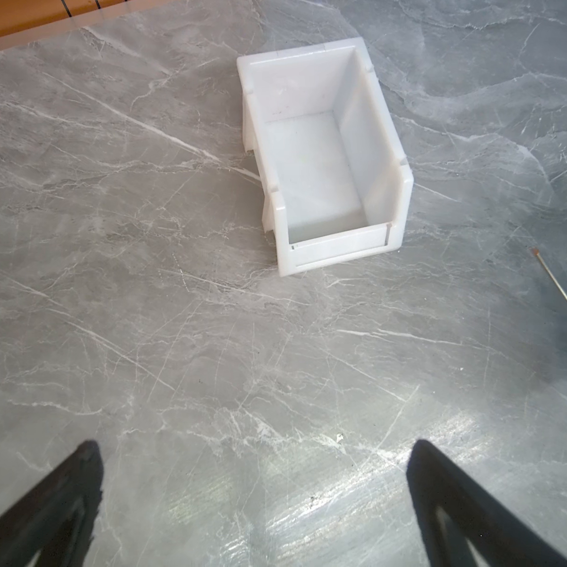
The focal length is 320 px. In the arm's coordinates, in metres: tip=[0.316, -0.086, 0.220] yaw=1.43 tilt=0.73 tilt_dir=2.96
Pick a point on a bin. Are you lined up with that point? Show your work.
Bin: pixel (378, 142)
Spot straight below the gripper: (250, 400)
Gap right in the picture ≈ 0.114 m
Gap up in the picture ≈ 0.209 m
Picture right, in the arm's axes = (cos(yaw), sin(yaw)) = (cos(1.43), sin(1.43)) = (0.140, 0.990)
Picture up, in the arm's axes = (-sin(yaw), cos(yaw)) = (-0.990, 0.140)
Move = gap right × picture right + gap up × picture up = 0.114 × (0.140, 0.990) + 0.209 × (-0.990, 0.140) = (-0.191, 0.142) m
Goal = tip + move = (0.316, -0.086) + (-0.191, 0.142) = (0.125, 0.056) m
Length of the move = √((-0.191)² + 0.142²) = 0.238 m
Lined up (within 0.02 m)? 0.238 ≥ 0.02, so no
